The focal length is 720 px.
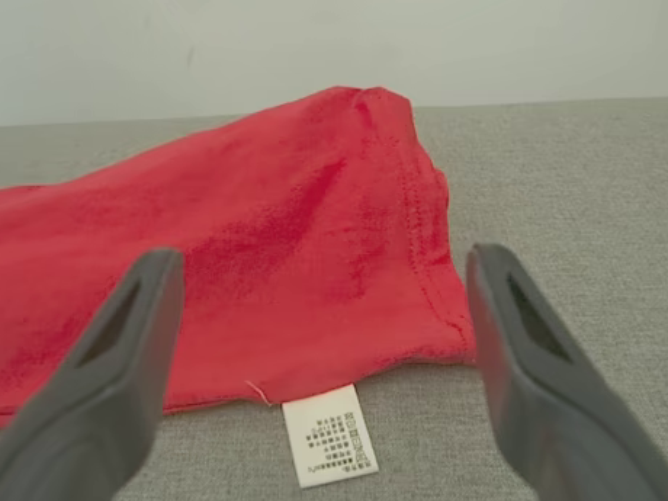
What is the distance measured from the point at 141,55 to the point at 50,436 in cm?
63.3

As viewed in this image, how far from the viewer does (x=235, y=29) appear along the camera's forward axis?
645 millimetres

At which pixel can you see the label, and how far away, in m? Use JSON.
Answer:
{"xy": [328, 434], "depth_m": 0.241}

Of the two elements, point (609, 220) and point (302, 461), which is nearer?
point (302, 461)

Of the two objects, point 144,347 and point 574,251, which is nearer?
point 144,347

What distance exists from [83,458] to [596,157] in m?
0.376

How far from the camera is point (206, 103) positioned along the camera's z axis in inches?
26.51

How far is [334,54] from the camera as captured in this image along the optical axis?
0.651 metres

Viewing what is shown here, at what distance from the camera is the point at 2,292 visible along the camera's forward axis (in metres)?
0.264

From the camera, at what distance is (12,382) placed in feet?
0.843

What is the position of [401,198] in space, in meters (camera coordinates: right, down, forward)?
(0.029, -0.023, 0.304)

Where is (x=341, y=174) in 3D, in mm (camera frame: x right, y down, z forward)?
(4, -34, 313)

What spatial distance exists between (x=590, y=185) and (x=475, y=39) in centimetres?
31.1

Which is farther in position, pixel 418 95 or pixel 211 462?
pixel 418 95

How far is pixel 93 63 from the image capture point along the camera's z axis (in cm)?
66.6

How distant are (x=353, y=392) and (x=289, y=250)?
0.072 meters

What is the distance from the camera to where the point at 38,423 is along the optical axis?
7.9cm

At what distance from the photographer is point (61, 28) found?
2.136 ft
